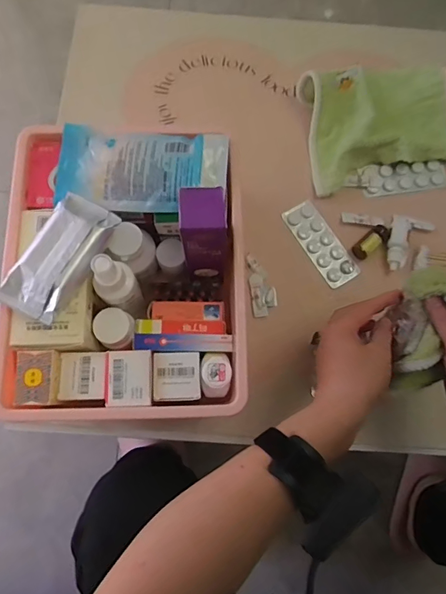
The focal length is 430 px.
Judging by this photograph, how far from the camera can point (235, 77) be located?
62.5 cm

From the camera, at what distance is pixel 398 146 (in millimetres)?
564

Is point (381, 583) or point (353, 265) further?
point (381, 583)

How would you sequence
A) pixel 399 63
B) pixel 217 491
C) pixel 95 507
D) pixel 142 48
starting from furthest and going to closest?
pixel 399 63
pixel 142 48
pixel 95 507
pixel 217 491

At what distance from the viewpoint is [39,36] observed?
1057 mm

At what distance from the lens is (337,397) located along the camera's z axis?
0.35 m

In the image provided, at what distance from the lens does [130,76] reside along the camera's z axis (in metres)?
0.62

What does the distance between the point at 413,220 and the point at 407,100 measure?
0.18 m

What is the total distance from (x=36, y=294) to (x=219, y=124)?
36.0 cm

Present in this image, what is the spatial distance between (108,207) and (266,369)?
0.29m

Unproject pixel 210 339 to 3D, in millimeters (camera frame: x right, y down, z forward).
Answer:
(-13, 43, 439)

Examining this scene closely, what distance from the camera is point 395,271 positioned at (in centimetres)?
54.1

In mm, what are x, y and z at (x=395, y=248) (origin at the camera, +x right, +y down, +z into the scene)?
(218, -61, 546)

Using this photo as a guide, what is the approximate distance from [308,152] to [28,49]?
0.84 m

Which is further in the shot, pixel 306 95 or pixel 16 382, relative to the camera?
pixel 306 95

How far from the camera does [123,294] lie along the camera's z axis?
0.43 meters

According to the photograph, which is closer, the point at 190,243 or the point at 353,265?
the point at 190,243

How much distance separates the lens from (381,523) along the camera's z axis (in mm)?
783

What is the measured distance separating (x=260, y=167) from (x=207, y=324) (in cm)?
25.2

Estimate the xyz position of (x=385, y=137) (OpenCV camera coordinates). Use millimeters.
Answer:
(209, -205, 556)

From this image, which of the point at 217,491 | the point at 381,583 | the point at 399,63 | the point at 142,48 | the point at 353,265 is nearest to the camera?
the point at 217,491

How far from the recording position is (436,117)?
0.60 meters

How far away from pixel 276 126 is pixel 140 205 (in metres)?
0.27
